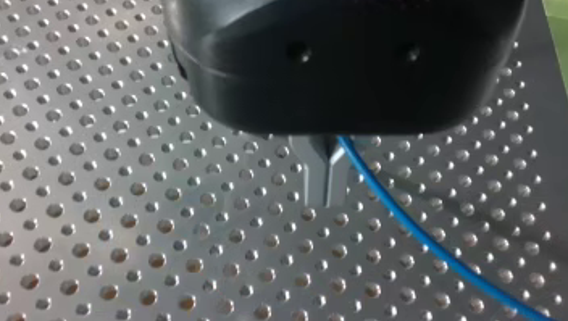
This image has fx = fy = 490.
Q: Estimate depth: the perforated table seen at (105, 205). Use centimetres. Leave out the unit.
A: 27.8
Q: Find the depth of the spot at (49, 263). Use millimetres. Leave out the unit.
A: 259
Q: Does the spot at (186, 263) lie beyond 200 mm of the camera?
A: yes
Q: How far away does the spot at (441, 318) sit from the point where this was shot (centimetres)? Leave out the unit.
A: 27.1
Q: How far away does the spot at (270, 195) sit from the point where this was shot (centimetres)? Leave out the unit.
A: 29.5
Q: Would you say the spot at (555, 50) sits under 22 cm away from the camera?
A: no
